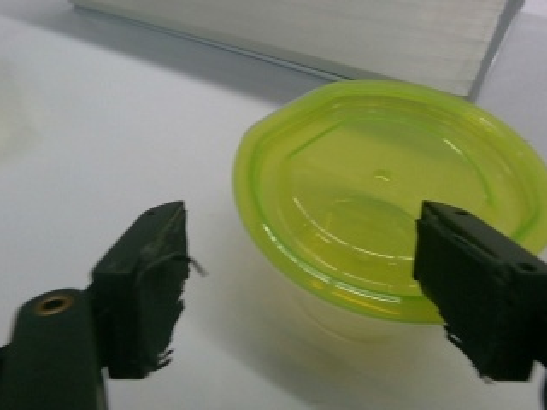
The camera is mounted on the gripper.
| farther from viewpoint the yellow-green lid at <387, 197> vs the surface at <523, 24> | The surface at <523, 24>. |
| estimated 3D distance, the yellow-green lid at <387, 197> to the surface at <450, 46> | 152 millimetres. |
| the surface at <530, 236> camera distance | 158 millimetres. |
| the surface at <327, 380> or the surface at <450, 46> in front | The surface at <327, 380>. |
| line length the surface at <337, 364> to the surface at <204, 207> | 107 millimetres. |
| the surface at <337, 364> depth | 154 millimetres. |
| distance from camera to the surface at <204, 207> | 209 millimetres. |
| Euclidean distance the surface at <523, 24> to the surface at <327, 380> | 307 millimetres. |
